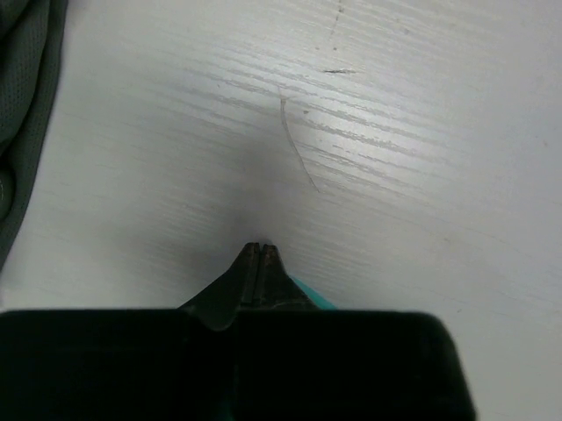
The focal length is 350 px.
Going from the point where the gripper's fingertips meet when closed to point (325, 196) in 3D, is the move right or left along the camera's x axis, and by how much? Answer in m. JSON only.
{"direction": "right", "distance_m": 0.027}

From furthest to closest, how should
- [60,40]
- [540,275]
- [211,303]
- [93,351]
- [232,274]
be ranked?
[540,275]
[60,40]
[232,274]
[211,303]
[93,351]

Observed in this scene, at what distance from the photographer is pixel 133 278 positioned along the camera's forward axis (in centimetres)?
15.4

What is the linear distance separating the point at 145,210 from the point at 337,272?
0.09m

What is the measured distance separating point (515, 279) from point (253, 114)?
136mm

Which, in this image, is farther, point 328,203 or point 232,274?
point 328,203

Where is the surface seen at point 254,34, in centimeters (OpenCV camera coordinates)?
(-0.8, -6.8, 13.1)

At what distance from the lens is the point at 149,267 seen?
15.2 cm

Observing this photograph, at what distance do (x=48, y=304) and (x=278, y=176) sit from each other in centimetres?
12.1

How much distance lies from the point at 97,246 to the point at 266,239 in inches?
2.92

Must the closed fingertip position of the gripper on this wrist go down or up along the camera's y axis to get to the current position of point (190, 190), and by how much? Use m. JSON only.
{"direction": "up", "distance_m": 0.026}

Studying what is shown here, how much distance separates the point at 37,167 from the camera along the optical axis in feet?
0.47

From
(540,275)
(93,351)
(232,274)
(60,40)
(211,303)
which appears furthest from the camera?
(540,275)

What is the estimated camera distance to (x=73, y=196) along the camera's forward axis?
0.476 ft

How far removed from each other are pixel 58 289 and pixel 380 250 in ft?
0.48

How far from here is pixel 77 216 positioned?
14.7 cm

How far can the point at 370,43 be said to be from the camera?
0.13m

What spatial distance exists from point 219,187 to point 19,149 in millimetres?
81

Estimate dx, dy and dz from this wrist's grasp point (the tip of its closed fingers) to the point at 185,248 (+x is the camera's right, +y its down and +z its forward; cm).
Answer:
(-3.3, -0.2, 0.1)

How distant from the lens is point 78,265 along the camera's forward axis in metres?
0.15

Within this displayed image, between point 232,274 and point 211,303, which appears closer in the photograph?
point 211,303

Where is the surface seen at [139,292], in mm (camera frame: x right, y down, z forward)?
(-61, 36, 155)

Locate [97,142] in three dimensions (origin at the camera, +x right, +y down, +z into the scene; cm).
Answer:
(-7.2, -2.9, 14.0)

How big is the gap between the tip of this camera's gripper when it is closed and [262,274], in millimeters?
43

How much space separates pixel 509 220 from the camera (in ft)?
0.48

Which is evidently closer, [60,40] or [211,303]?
[211,303]

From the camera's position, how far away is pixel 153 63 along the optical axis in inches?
5.23
